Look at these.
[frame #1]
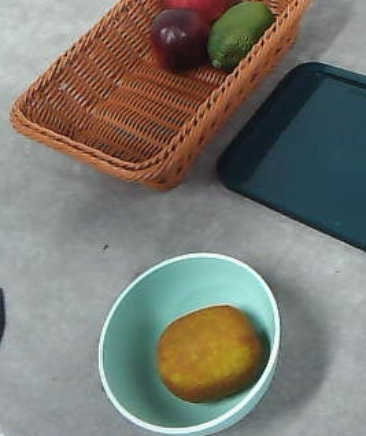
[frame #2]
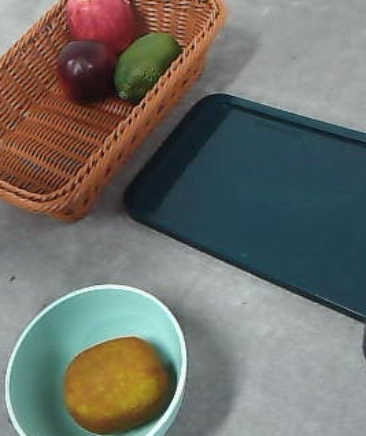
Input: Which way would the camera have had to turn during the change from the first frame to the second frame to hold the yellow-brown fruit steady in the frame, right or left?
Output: left
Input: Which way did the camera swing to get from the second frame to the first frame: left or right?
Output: left
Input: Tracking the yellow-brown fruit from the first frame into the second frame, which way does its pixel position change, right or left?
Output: left
